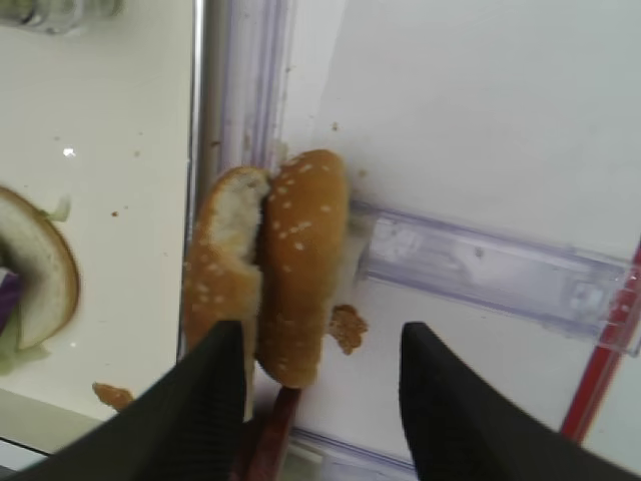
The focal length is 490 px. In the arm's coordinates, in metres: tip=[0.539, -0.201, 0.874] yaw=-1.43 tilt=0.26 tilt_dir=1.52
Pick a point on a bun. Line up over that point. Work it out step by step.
Bun: at (303, 229)
Spot straight below the gripper: (371, 248)
Offset right in the picture ≈ -0.013 m
Offset up in the picture ≈ 0.023 m
Picture right, in the arm's axes = (cos(yaw), sin(yaw)) = (cos(-1.43), sin(-1.43)) = (0.140, -0.990)
Picture up, in the arm's axes = (-sin(yaw), cos(yaw)) = (0.990, 0.140)
Move = offset right × picture right + offset up × picture up = -0.013 × (0.140, -0.990) + 0.023 × (0.990, 0.140) = (0.021, 0.016) m
Target = tip + move = (0.539, -0.201) + (0.021, 0.016) = (0.560, -0.185) m
Length of the move = √(0.021² + 0.016²) = 0.026 m
Lined up already (within 0.02 m)? 0.026 ≥ 0.02, so no
